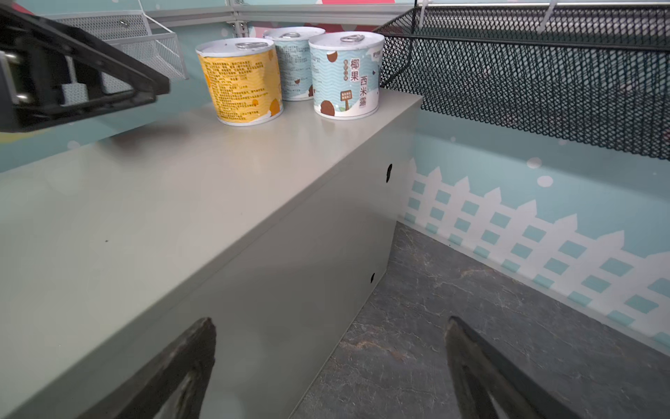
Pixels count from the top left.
- I'm trying to aim at the blue can seen at [291, 38] — tell me the sideways and up/down shift. Report lengths in millimetres. No need to be exact.
- 38 mm to the left and 120 mm up, then it's aligned.
- how far in front of the tool tip is the blue can seen at [291, 38], along the approach
Report lengths in millimetres. No need to be exact.
- Something like 243 mm.
